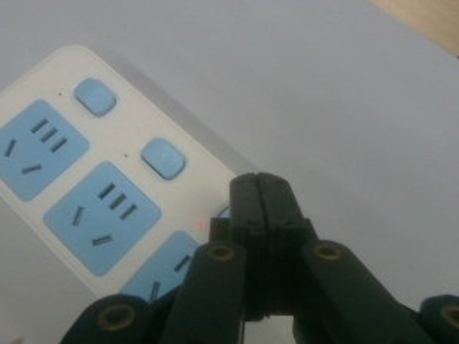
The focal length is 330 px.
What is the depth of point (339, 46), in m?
0.19
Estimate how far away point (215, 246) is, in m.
0.07
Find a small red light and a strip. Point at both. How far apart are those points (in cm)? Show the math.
Small red light: at (200, 222), depth ≈ 12.8 cm
Strip: at (63, 185), depth ≈ 12.9 cm
Difference in the image plane ≈ 5.7 cm
Depth difference = 12.9 - 12.8 = 0.1 cm
Straight-line distance = √(difference in the image plane² + depth difference²) = √(5.7² + 0.1²) = 5.7 cm
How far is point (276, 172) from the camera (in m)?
0.17
